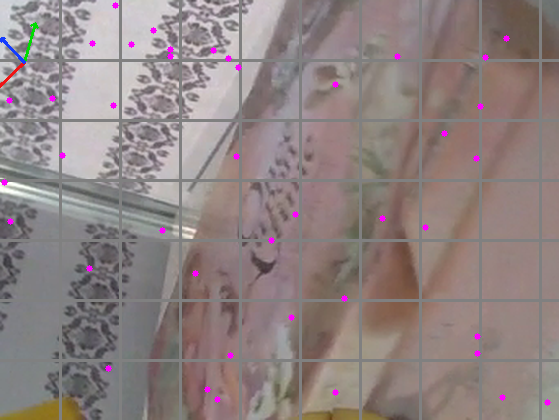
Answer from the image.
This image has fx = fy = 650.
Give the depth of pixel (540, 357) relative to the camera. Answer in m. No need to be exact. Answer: 0.18
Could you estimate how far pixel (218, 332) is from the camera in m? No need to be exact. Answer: 0.25
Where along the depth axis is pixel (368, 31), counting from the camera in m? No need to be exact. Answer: 0.19
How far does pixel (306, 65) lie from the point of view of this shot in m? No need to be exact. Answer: 0.24
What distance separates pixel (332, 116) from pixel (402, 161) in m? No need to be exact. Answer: 0.06
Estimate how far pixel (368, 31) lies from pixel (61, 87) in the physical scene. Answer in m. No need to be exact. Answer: 0.61
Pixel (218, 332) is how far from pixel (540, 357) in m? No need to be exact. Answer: 0.12
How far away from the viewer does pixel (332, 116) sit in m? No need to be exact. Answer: 0.20
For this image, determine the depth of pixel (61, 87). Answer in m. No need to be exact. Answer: 0.73
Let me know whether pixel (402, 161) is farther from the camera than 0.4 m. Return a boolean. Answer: False
